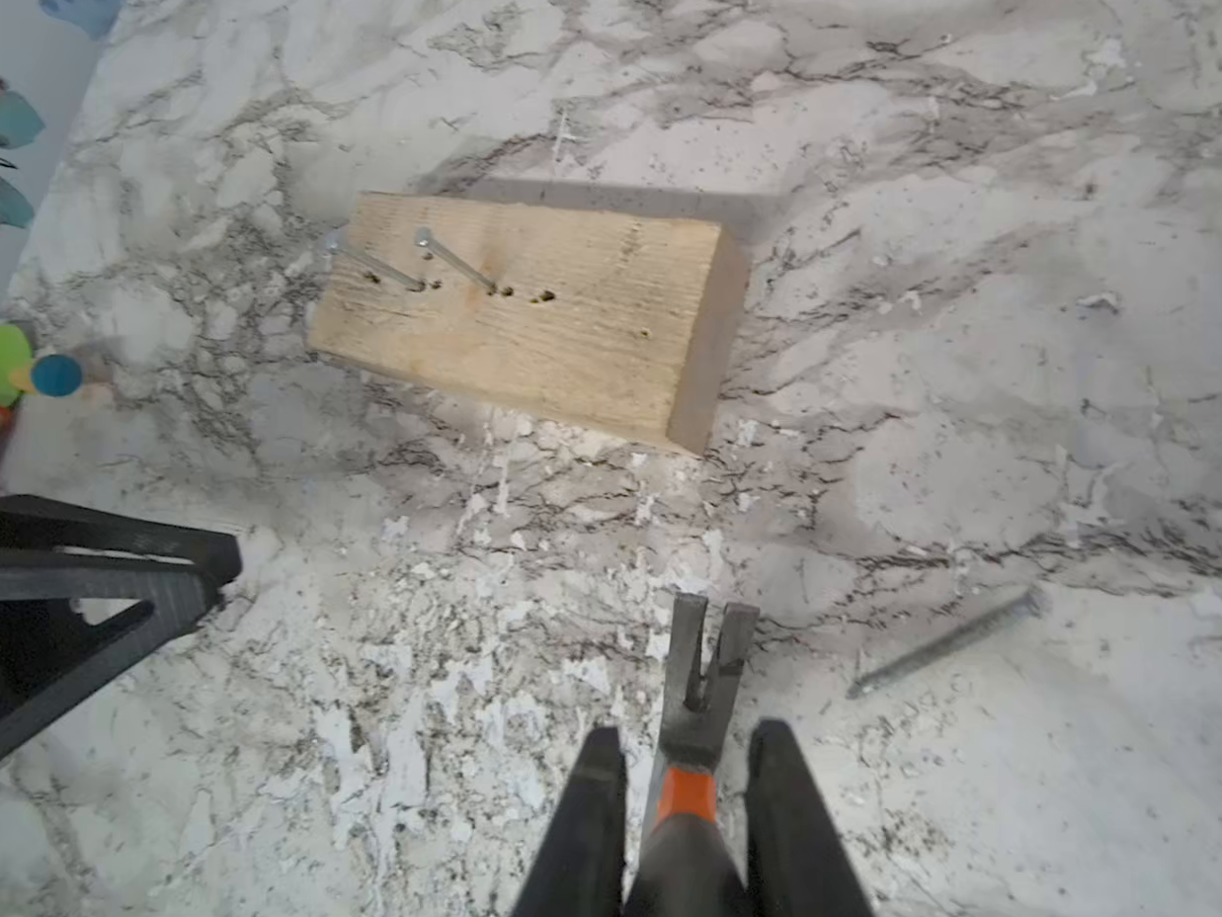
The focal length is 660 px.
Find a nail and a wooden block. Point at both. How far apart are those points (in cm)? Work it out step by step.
Nail: pixel (477, 276), depth ≈ 27.3 cm
Wooden block: pixel (609, 358), depth ≈ 25.1 cm
Offset across the image ≈ 6.5 cm
Depth offset = 27.3 - 25.1 = 2.2 cm
Straight-line distance = √(offset across the image² + depth offset²) = √(6.5² + 2.2²) = 6.9 cm
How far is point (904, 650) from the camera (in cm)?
22.4
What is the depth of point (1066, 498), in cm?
21.8
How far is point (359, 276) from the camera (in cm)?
31.8
